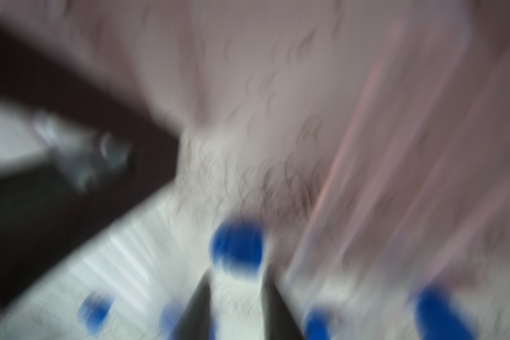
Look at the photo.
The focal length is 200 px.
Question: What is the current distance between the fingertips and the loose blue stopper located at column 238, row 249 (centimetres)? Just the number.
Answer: 2.6

